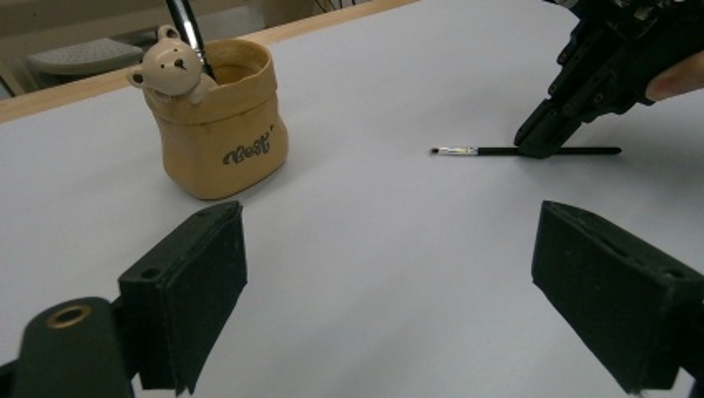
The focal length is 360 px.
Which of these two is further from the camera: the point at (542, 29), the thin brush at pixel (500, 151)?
the point at (542, 29)
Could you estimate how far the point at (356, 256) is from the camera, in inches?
8.4 in
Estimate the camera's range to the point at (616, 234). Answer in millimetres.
77 mm
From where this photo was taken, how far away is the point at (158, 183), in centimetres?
25.7 cm
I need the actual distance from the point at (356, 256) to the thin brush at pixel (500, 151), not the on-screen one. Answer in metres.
0.148 m
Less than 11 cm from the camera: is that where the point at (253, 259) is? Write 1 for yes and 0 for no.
0
